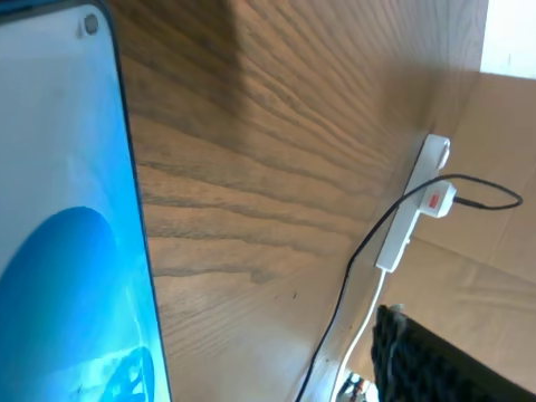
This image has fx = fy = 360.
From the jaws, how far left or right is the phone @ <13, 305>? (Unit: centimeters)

left: 4.1 cm

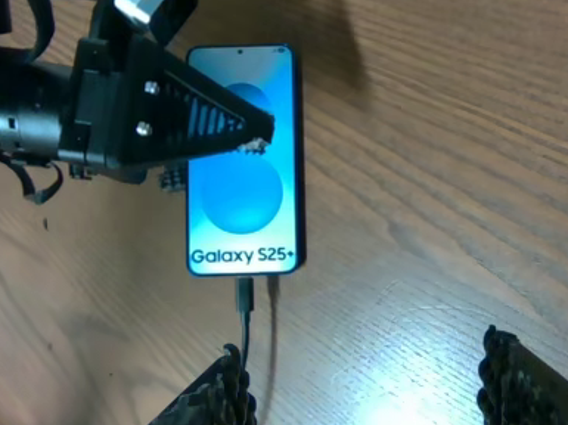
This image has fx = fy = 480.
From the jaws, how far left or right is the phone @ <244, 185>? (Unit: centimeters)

left: 7.4 cm

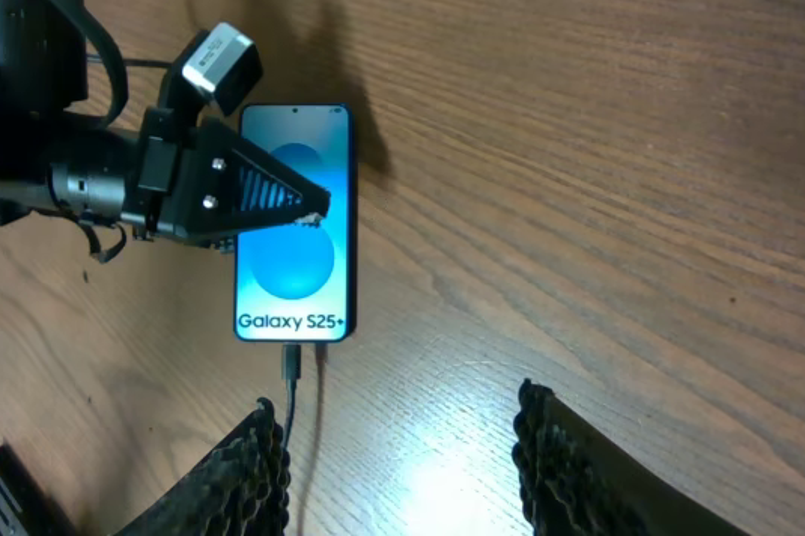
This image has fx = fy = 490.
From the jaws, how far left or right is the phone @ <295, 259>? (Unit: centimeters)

left: 5.7 cm

